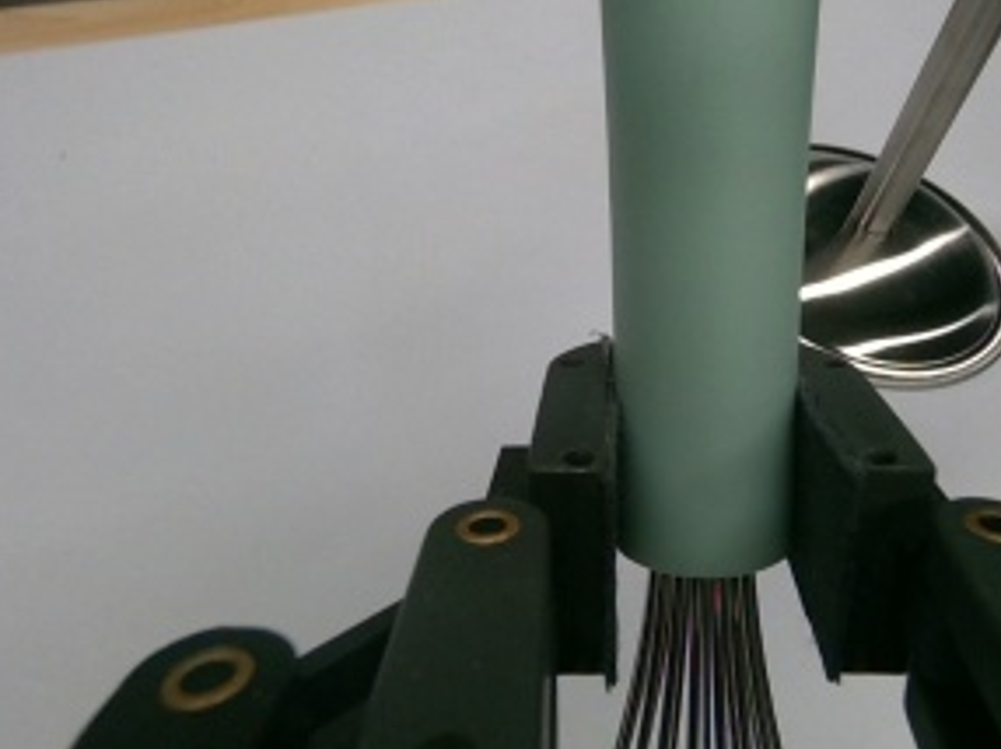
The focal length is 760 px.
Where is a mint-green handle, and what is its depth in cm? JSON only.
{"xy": [705, 5], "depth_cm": 7.5}
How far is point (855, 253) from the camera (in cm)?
32.0
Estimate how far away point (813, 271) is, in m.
0.315
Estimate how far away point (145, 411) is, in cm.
24.3
